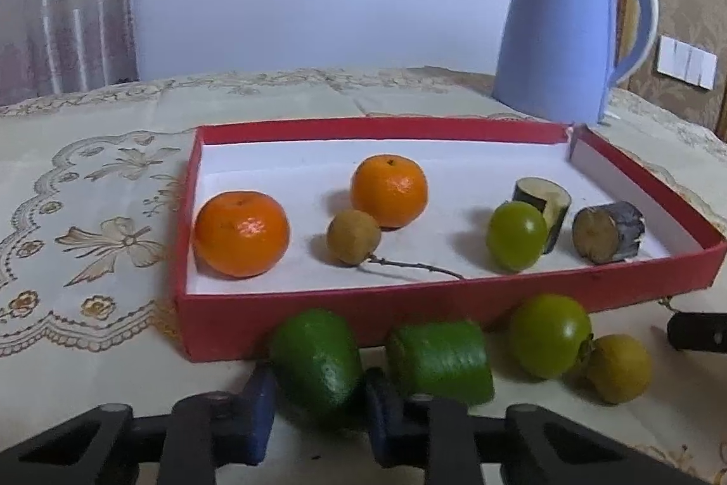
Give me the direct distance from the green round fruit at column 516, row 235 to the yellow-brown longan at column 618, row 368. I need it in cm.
8.9 centimetres
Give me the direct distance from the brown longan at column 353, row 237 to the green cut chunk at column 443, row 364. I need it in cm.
9.6 centimetres
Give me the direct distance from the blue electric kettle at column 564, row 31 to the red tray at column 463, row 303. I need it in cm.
45.8 centimetres
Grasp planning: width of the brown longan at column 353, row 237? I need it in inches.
1.0 inches
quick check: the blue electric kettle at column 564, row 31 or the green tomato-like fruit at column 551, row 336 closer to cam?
the green tomato-like fruit
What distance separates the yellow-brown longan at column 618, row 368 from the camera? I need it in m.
0.155 metres
